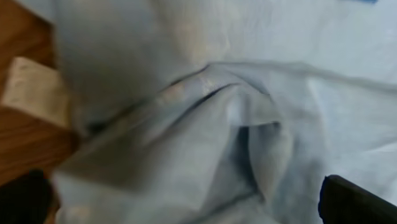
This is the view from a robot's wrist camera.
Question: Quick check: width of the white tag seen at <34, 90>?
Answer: 3.4 centimeters, roughly.

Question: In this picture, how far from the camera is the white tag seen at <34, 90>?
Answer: Maybe 14.9 centimeters.

